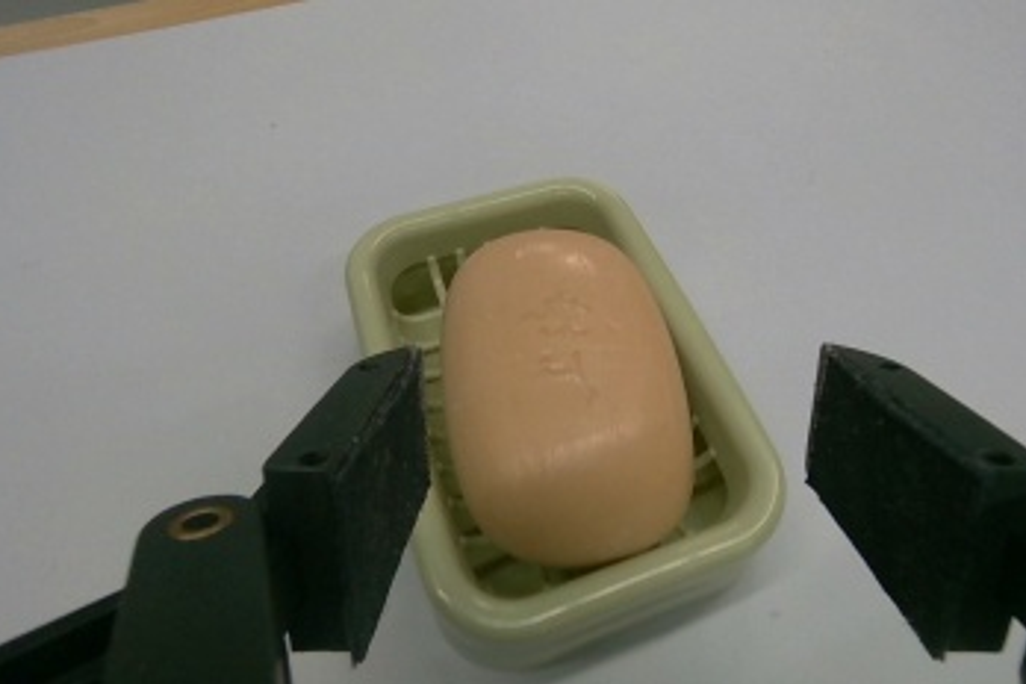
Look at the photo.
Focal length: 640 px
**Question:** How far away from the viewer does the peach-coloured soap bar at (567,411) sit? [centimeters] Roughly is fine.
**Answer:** 14

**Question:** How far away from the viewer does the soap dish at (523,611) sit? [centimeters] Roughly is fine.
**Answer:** 13

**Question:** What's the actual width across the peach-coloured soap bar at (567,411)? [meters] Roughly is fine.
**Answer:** 0.05

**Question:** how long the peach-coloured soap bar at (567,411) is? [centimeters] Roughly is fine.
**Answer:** 8

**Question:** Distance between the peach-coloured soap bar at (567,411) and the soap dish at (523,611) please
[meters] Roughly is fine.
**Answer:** 0.04

